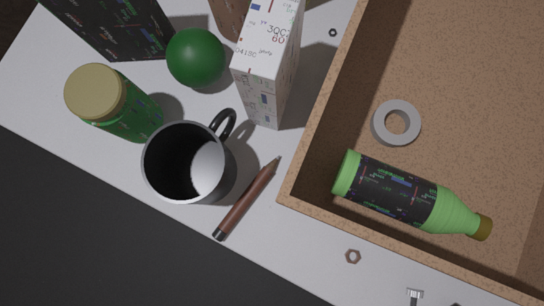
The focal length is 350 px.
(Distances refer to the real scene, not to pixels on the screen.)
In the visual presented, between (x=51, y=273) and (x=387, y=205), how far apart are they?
1.35 meters

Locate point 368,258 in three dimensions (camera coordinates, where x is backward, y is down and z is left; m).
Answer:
(-0.429, 0.128, -0.117)

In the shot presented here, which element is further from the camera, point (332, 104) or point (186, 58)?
point (332, 104)

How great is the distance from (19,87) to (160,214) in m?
0.90

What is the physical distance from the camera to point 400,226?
0.43 metres

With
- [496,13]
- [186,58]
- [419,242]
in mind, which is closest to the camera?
[186,58]

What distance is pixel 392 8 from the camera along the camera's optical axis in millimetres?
474

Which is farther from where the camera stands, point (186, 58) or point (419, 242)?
point (419, 242)

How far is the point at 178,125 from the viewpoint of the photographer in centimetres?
36.6

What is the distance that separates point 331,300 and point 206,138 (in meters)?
0.25

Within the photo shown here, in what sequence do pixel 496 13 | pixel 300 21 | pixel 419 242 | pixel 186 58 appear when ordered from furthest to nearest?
1. pixel 496 13
2. pixel 419 242
3. pixel 186 58
4. pixel 300 21

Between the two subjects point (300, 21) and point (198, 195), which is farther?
point (198, 195)

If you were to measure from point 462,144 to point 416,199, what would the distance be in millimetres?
122

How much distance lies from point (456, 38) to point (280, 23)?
305 mm

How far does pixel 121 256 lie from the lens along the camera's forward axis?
4.231ft

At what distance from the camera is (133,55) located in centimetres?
45.6

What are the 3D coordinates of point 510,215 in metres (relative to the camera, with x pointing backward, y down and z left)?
(-0.429, 0.076, -0.289)

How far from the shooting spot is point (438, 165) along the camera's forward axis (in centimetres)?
44.0

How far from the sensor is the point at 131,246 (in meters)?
1.29

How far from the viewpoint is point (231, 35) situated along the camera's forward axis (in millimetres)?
453

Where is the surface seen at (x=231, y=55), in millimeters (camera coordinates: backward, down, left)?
(-473, -131, 54)

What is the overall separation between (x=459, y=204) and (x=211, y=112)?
0.31m

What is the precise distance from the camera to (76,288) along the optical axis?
1.28 m
